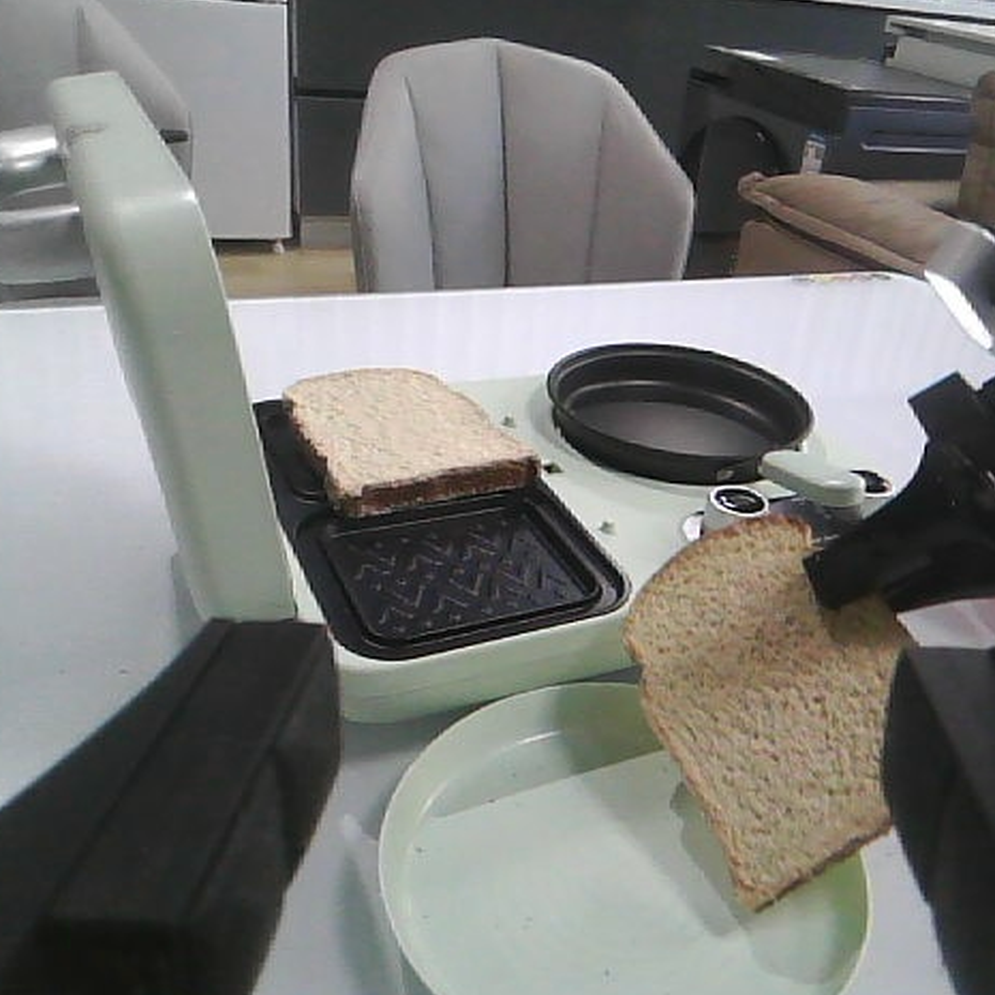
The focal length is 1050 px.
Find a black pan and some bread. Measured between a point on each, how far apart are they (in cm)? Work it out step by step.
Black pan: pixel (672, 414), depth ≈ 67.3 cm
Bread: pixel (762, 702), depth ≈ 39.1 cm
Difference in the image plane ≈ 12.1 cm
Depth difference = 67.3 − 39.1 = 28.2 cm
Distance = √(difference in the image plane² + depth difference²) = √(12.1² + 28.2²) = 30.7 cm
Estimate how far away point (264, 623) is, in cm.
9.9
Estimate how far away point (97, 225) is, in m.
0.305
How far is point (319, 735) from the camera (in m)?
0.095
